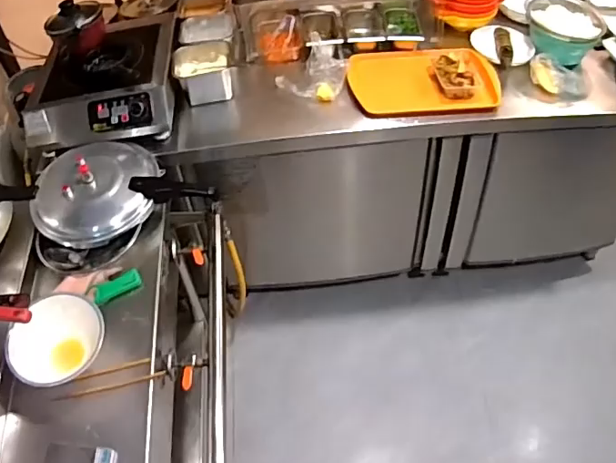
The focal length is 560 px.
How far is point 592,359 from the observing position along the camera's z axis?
1.73 meters

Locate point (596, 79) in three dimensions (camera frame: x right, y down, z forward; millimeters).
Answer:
(844, -426, 1409)

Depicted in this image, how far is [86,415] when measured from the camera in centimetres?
91.1

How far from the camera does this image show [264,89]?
4.714ft

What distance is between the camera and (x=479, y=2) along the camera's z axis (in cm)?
149.4

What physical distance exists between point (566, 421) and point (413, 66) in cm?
118.0

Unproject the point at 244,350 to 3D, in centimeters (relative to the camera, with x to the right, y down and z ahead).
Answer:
(-21.1, 40.3, 186.2)

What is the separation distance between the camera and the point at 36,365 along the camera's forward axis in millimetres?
904

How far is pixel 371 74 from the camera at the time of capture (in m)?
1.38

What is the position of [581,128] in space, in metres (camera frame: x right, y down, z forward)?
(0.789, -0.289, 1.441)

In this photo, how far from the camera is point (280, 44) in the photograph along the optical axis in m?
1.51

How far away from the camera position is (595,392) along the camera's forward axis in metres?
1.64

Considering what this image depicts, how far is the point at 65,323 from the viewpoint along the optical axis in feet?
3.11
